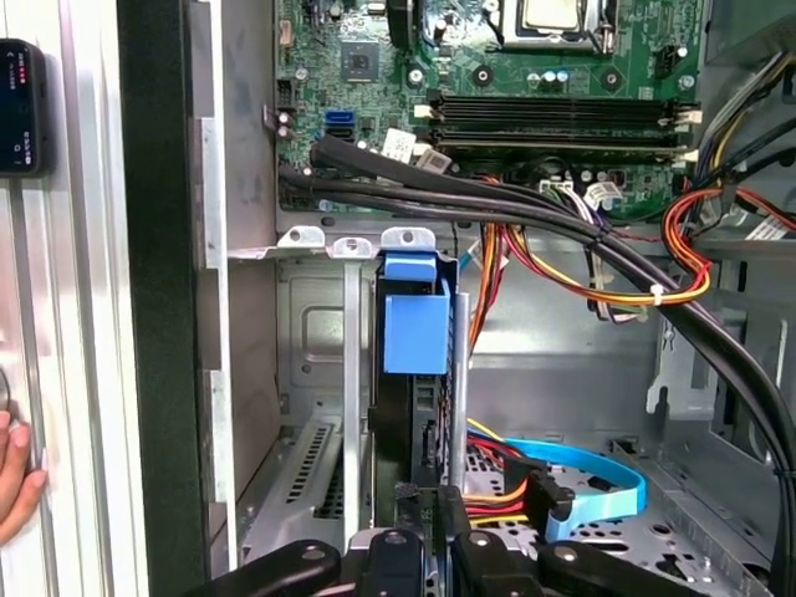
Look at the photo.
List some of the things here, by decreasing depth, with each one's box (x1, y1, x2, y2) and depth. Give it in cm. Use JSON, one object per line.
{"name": "black electronic device", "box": [0, 39, 49, 178], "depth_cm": 29.6}
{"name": "green motherboard", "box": [277, 0, 703, 218], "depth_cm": 28.4}
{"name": "red and yellow cable", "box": [506, 226, 710, 307], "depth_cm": 24.0}
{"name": "black cable bundle", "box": [280, 137, 796, 597], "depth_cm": 22.6}

